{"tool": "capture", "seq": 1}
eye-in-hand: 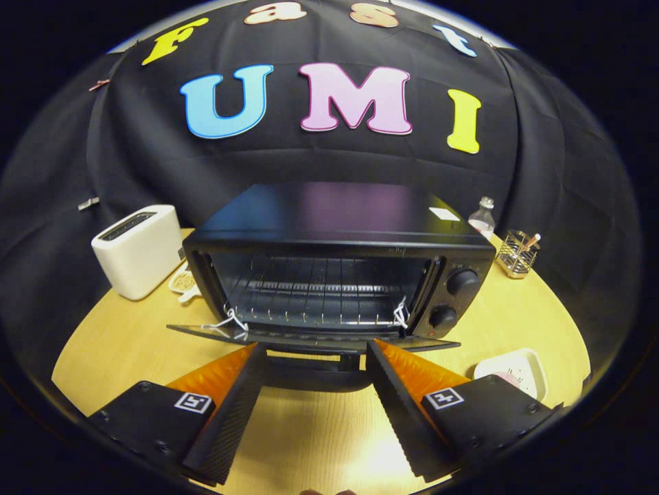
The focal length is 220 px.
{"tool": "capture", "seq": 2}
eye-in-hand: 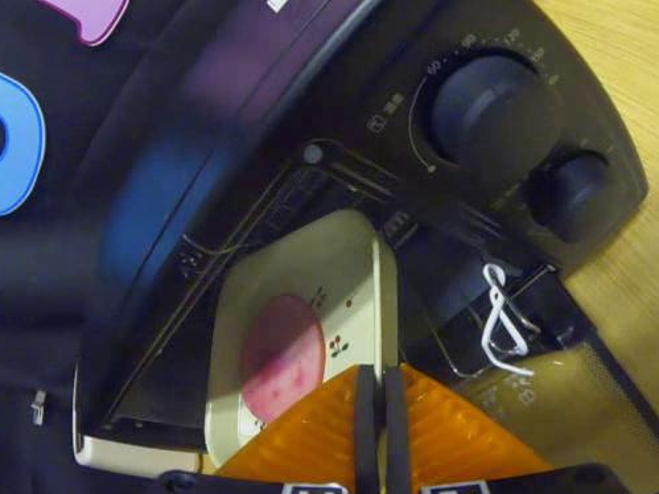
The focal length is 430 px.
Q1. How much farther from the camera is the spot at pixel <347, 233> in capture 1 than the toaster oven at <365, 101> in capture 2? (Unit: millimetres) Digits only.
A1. 109

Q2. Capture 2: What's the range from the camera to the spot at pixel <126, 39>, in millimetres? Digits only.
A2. 524

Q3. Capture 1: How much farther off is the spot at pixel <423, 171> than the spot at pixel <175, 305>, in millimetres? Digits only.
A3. 355

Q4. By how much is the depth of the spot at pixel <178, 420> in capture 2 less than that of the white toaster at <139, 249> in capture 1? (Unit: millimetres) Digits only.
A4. 81

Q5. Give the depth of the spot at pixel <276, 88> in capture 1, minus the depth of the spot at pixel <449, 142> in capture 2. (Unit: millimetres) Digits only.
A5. 410

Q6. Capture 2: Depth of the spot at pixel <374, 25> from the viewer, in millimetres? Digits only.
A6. 85

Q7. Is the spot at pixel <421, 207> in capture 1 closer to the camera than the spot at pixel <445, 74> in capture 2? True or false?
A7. false

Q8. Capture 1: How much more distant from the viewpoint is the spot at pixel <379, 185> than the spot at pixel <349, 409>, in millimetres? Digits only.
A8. 162

